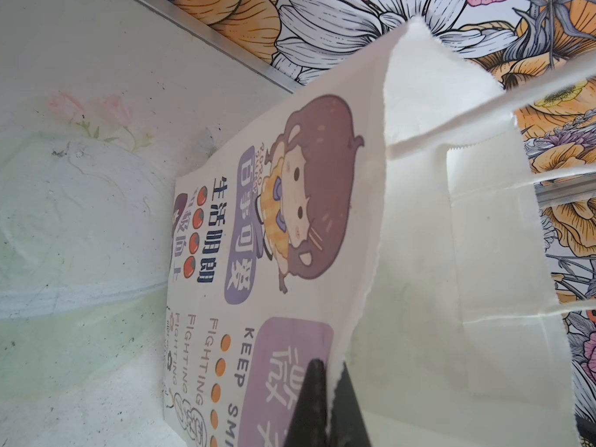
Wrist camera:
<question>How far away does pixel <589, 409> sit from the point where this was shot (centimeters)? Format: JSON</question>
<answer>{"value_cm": 57.3}</answer>
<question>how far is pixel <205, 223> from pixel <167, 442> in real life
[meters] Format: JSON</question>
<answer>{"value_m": 0.191}</answer>
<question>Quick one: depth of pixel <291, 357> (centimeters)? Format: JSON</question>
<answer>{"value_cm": 10.7}</answer>
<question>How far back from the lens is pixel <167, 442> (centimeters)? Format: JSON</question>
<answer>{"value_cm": 27.5}</answer>
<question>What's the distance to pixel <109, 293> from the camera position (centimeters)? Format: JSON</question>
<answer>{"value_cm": 27.2}</answer>
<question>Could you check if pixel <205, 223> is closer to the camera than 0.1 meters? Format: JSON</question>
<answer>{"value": false}</answer>
